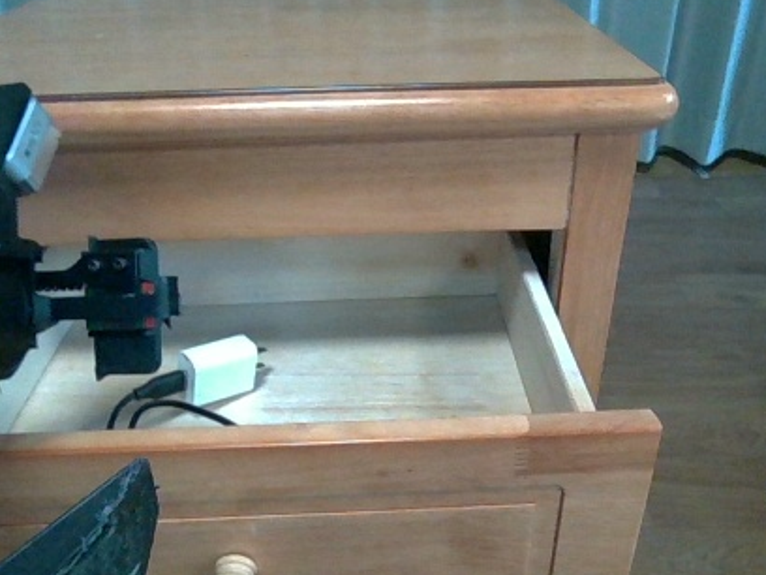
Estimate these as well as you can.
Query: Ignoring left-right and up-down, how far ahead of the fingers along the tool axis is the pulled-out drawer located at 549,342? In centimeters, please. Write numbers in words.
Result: Twenty-eight centimetres
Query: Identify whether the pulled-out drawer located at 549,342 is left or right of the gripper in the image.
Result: Right
